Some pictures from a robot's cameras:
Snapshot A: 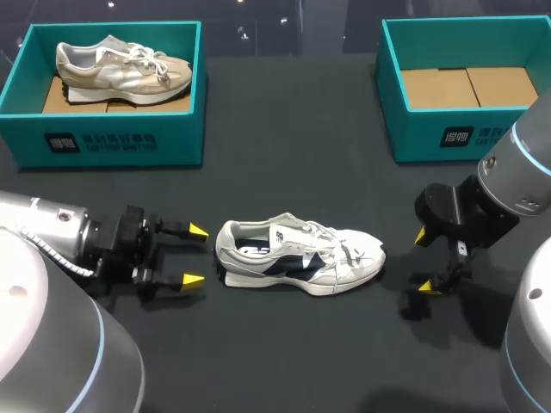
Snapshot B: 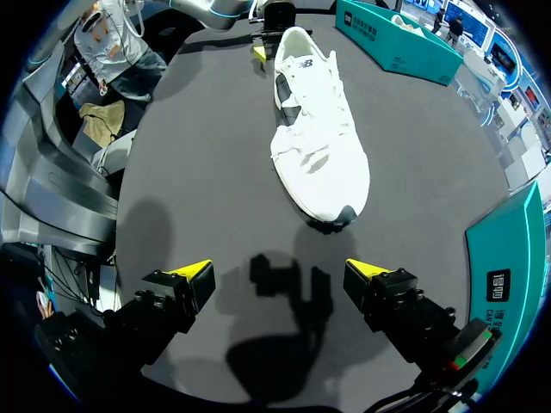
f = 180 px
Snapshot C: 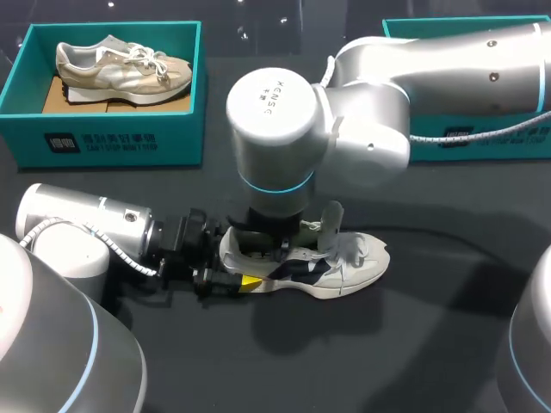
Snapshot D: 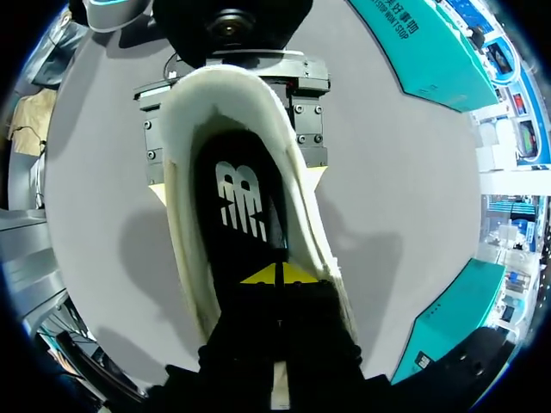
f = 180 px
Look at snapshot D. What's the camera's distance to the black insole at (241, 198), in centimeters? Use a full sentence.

Relative to the camera, the black insole at (241, 198) sits at a depth of 12.3 cm.

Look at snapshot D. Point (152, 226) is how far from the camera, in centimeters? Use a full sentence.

Judging by eye, point (152, 226) is 14.6 cm from the camera.

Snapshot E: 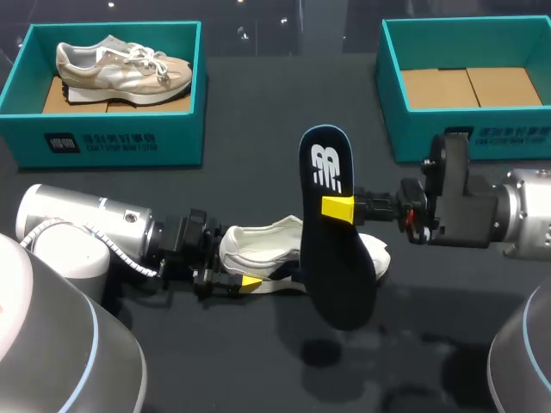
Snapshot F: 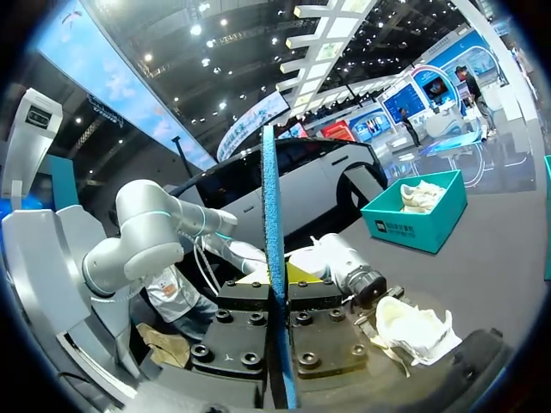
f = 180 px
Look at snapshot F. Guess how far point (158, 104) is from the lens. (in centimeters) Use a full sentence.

Point (158, 104) sits 420.6 cm from the camera.

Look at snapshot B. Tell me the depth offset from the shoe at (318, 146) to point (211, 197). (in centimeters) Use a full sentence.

Behind the shoe at (318, 146), at a greater camera distance, sits point (211, 197), by 6.6 cm.

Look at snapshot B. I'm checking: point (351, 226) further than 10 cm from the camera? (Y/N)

Y

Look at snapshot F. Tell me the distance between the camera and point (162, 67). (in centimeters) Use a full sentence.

Judging by eye, point (162, 67) is 332.9 cm from the camera.

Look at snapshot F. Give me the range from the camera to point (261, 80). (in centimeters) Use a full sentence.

From where the picture was taken, point (261, 80) is about 574.0 cm away.

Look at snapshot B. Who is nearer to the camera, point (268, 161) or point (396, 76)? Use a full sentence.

Checking point (268, 161) against point (396, 76), the one with less depth is point (268, 161).

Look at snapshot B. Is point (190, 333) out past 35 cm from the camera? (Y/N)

N

